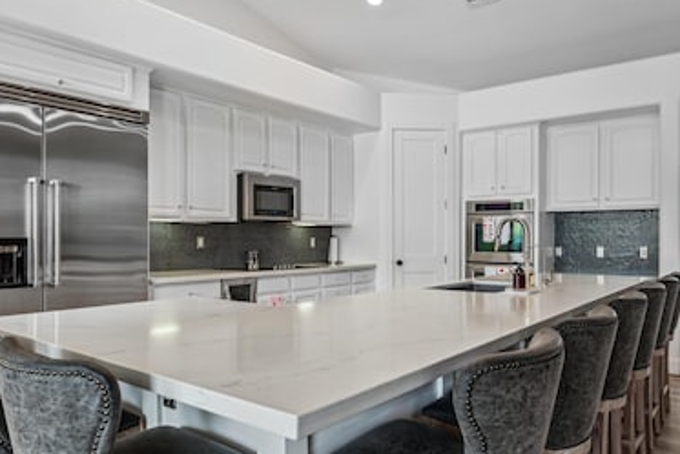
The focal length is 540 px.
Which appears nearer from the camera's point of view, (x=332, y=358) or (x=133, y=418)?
(x=332, y=358)

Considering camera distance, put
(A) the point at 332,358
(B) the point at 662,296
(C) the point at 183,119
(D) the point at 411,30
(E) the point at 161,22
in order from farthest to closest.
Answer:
(D) the point at 411,30 > (C) the point at 183,119 > (E) the point at 161,22 > (B) the point at 662,296 > (A) the point at 332,358

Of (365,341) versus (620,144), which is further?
(620,144)

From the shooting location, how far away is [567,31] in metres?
5.01

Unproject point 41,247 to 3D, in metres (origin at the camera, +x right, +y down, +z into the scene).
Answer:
(-1.73, 0.12, 3.00)

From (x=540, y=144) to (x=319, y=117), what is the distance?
222 centimetres

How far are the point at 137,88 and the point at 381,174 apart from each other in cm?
292

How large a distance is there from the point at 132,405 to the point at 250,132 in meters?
3.49

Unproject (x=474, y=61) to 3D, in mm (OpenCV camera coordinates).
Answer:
(1346, -1681, 5637)

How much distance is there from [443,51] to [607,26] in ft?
4.70

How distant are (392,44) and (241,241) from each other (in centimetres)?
251

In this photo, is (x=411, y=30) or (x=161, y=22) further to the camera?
(x=411, y=30)

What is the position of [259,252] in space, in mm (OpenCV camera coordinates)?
(-829, 260, 5442)

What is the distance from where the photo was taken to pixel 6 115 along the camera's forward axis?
285cm

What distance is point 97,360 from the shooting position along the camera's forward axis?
123 centimetres

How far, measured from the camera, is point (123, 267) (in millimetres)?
3440

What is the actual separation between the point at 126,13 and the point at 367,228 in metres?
3.35

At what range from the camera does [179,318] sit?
6.22 feet

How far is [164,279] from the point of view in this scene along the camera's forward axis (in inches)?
149

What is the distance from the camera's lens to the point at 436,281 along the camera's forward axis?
5.89 metres

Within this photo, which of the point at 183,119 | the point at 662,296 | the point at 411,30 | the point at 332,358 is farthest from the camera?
the point at 411,30

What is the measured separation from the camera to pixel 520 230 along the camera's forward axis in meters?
5.57

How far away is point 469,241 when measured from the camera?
5.86m
